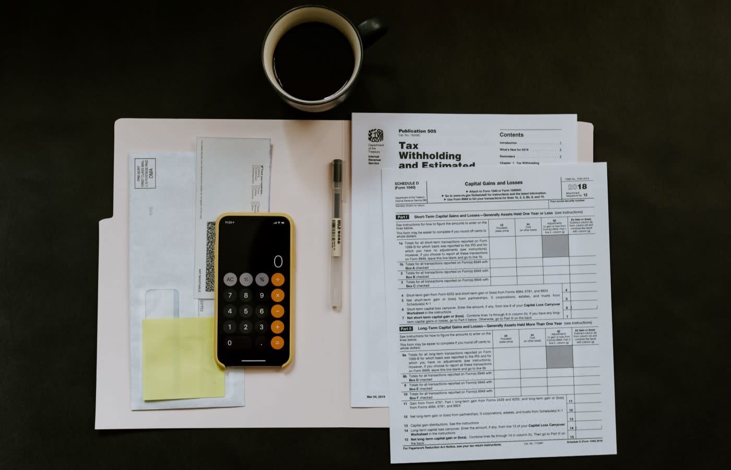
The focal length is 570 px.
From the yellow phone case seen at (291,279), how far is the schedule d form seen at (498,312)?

20.3 cm

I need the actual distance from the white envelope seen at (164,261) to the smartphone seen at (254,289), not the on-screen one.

9.2 cm

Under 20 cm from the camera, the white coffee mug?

no

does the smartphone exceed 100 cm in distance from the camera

no

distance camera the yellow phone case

54.4 cm

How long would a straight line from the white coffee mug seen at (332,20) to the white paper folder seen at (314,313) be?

27.1 cm

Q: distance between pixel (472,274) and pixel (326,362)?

16.5 cm

